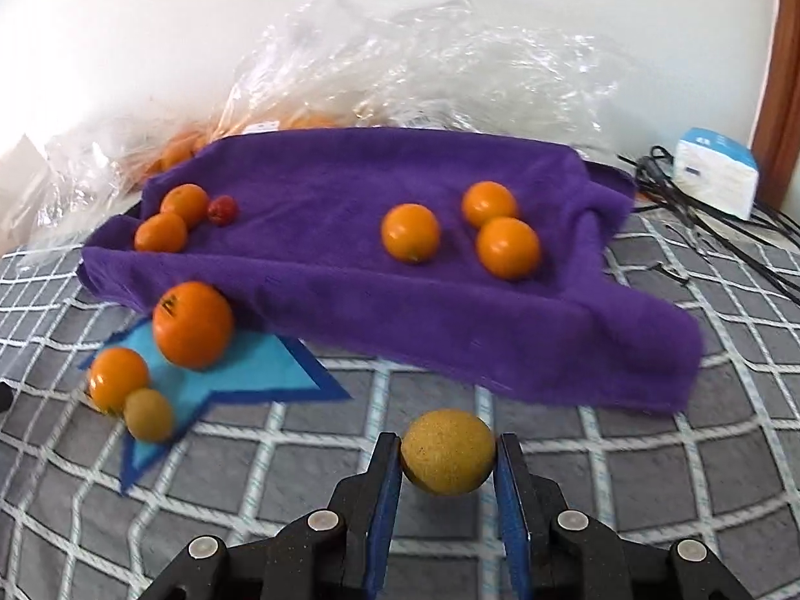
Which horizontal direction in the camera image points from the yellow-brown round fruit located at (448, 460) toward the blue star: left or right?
Left
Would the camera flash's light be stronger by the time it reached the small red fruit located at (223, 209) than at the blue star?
No
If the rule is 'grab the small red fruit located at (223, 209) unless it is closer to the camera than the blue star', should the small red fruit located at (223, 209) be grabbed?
Yes
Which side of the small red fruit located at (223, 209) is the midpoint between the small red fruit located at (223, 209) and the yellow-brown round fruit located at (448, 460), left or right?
Right
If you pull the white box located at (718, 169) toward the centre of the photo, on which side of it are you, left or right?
Left
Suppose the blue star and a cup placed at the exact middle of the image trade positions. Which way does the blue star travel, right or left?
Right
